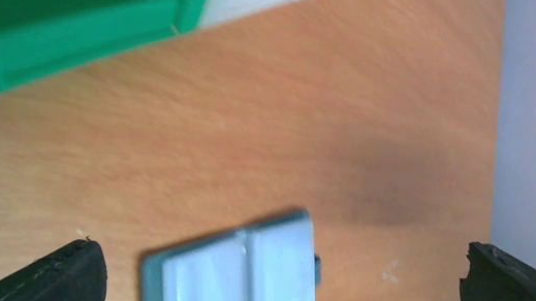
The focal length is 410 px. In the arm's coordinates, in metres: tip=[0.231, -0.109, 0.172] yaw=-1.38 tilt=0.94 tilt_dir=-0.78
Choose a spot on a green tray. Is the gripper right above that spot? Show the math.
Green tray: pixel (40, 9)
Spot straight below the gripper: (43, 189)
Gap right in the picture ≈ -0.004 m
Gap up in the picture ≈ 0.092 m
Picture right, in the arm's axes = (cos(yaw), sin(yaw)) = (cos(-1.38), sin(-1.38)) = (0.190, -0.982)
Picture up, in the arm's axes = (-sin(yaw), cos(yaw)) = (0.982, 0.190)
Move = gap right × picture right + gap up × picture up = -0.004 × (0.190, -0.982) + 0.092 × (0.982, 0.190) = (0.090, 0.021) m
Goal = tip + move = (0.231, -0.109) + (0.090, 0.021) = (0.321, -0.088) m
Distance to move = √(0.090² + 0.021²) = 0.092 m
Lined up (within 0.02 m)? 0.092 ≥ 0.02, so no
